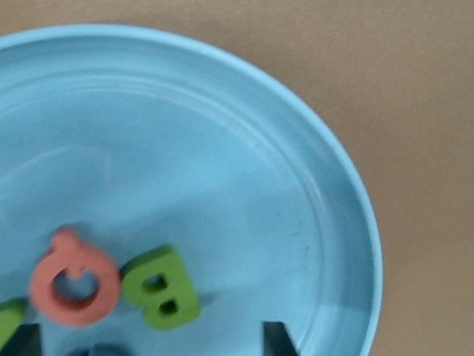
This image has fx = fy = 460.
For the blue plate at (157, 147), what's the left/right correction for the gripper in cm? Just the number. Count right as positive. 0.2
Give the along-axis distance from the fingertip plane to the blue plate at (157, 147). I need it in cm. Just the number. 0.8
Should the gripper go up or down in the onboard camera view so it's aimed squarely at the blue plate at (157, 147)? up
